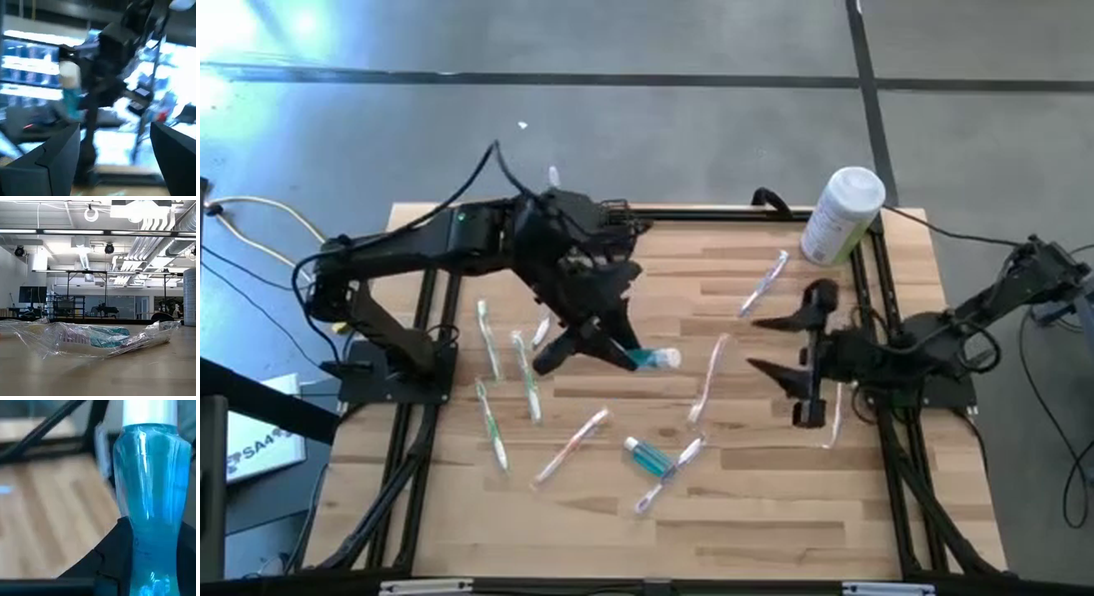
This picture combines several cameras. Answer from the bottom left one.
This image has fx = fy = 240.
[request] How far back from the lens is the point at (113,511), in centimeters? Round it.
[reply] About 63cm.
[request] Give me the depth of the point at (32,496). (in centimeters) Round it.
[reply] About 61cm.
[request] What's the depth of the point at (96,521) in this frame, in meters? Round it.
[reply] About 0.60m.
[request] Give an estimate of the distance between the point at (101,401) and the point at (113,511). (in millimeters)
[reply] About 285mm.
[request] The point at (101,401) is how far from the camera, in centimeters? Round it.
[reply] About 61cm.
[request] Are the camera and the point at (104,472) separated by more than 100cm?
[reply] No.
